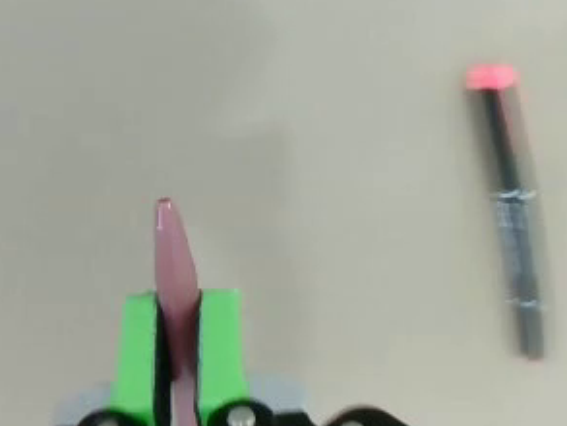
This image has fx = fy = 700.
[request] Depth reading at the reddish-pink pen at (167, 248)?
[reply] around 15.1 cm
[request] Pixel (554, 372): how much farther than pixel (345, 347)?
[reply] around 4.3 cm
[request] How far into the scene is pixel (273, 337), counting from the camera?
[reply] around 25.6 cm
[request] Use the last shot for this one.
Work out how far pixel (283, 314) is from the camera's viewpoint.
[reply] around 25.3 cm
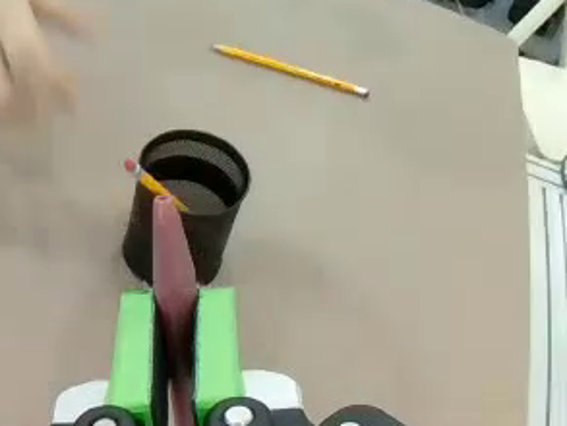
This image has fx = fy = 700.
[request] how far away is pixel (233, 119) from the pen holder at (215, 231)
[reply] around 22.7 cm
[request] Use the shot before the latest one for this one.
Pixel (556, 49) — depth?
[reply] around 24.5 cm
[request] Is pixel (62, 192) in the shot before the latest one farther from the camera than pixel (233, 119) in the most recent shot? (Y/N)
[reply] N
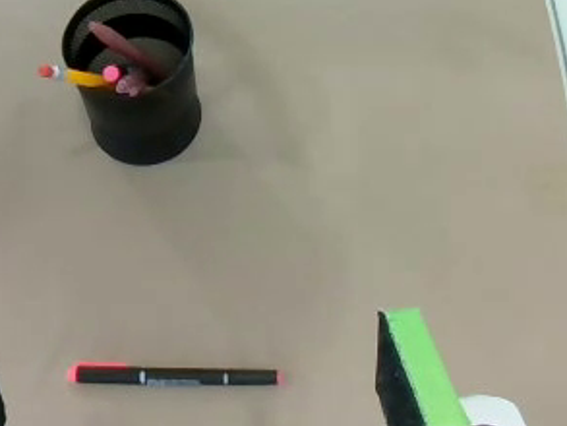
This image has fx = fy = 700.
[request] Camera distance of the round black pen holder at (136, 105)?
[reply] around 41.6 cm
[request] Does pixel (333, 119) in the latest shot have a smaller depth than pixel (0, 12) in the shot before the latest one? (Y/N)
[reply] N
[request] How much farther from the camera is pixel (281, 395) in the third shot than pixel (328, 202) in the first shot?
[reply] 20.0 cm
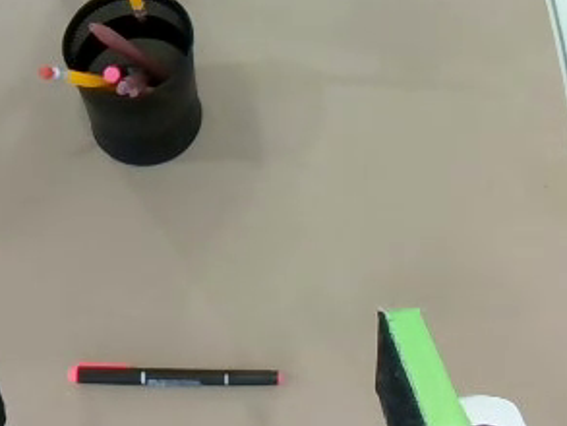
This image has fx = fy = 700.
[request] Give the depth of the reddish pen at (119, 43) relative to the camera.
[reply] around 41.1 cm
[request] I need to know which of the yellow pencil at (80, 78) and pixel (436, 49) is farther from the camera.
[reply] pixel (436, 49)
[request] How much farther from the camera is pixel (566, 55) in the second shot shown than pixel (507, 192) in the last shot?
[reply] 89.1 cm
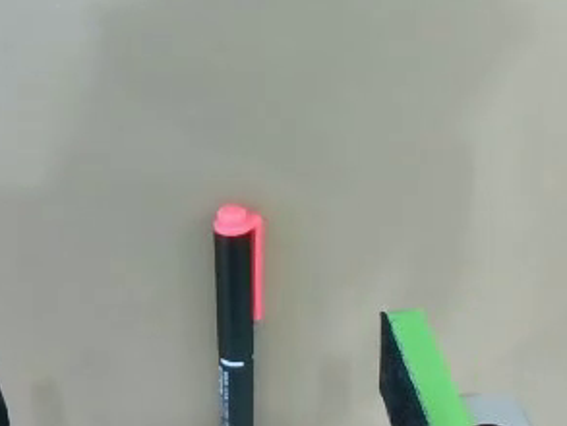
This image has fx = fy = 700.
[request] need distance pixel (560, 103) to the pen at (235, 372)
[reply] around 12.8 cm
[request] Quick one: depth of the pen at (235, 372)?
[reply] around 21.2 cm
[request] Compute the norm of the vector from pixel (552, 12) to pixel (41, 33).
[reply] around 14.4 cm
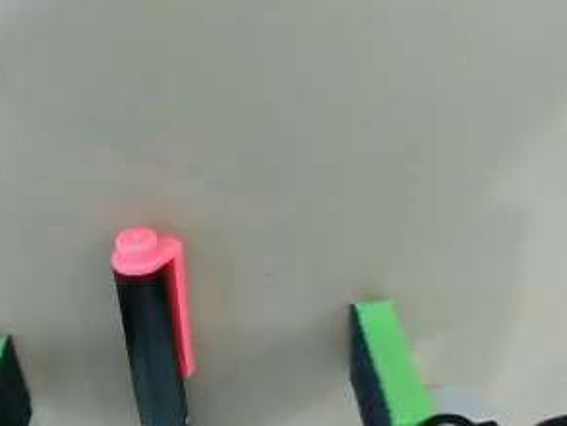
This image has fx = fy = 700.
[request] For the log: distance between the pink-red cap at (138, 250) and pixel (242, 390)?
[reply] around 5.1 cm
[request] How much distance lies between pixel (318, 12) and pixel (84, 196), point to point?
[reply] around 5.6 cm
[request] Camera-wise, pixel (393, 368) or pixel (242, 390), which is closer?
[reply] pixel (393, 368)
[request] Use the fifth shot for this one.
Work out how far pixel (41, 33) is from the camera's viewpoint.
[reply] around 17.4 cm
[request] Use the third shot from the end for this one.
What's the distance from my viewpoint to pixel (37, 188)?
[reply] around 48.2 cm
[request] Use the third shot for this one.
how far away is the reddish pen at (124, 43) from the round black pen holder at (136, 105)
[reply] around 3.9 cm
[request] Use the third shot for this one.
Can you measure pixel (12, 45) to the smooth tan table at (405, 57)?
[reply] around 31.4 cm
